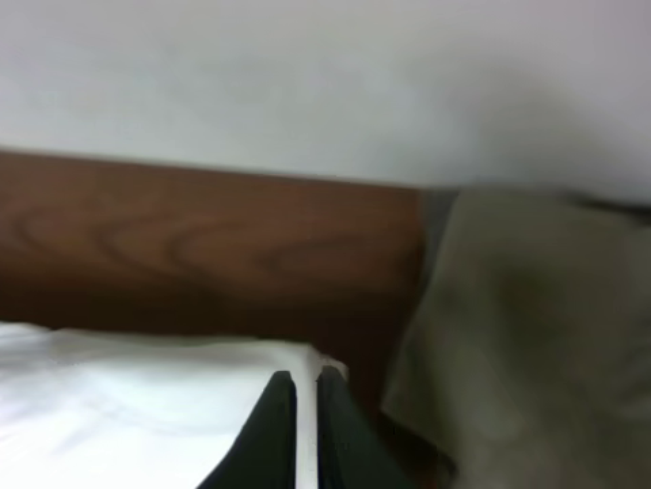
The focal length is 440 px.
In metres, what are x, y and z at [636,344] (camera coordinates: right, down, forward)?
(0.204, 0.065, 0.298)

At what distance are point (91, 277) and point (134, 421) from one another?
0.177 m

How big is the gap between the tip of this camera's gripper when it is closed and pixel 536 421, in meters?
0.237

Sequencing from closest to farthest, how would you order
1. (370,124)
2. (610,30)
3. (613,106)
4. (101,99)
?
(610,30) < (613,106) < (370,124) < (101,99)

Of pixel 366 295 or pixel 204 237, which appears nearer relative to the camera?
pixel 366 295

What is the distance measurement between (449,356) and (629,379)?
0.111 meters

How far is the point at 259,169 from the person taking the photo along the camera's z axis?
0.496 m

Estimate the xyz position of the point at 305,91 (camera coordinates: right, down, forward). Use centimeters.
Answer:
(-1.7, -13.2, 38.0)

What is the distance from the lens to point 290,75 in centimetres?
36.6

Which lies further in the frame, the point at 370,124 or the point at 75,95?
the point at 75,95

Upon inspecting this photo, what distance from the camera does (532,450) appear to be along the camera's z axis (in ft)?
0.880

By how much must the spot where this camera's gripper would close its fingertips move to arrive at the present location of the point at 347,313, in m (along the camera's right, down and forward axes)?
(0.026, 0.029, 0.317)

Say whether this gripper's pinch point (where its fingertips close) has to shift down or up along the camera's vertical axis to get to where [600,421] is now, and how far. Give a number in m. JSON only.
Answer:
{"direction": "down", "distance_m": 0.075}

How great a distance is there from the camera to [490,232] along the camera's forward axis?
0.324 metres

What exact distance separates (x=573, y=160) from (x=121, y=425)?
0.448m

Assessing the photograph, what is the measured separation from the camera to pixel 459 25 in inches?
11.89

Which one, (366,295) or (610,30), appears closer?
(610,30)

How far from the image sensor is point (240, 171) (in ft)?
1.660

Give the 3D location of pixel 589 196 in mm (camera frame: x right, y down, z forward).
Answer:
(253, -46, 433)

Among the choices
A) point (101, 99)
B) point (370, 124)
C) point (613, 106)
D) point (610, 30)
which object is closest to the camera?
point (610, 30)

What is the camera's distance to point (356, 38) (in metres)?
0.325

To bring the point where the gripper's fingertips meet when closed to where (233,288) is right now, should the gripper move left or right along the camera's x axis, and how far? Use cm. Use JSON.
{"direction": "left", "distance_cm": 8.6}

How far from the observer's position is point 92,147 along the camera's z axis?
520mm

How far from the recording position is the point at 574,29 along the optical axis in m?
0.291

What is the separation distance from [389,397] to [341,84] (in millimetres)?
249

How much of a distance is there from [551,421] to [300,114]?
0.309 metres
